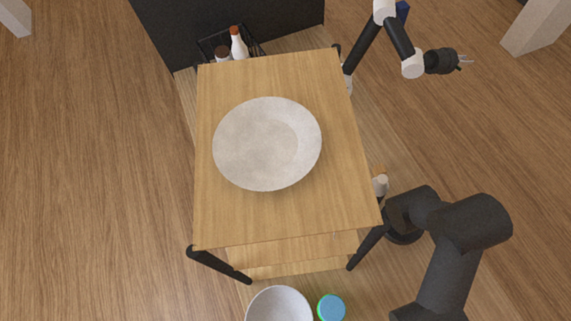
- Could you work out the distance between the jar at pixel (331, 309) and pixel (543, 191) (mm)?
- approx. 1689 mm
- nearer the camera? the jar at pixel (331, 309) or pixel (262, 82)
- pixel (262, 82)
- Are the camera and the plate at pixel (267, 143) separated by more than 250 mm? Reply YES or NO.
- YES
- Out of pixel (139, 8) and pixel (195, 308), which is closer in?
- pixel (139, 8)
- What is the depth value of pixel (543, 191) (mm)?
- approx. 1698 mm
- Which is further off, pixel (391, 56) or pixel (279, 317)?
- pixel (391, 56)
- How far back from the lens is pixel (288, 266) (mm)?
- approx. 893 mm
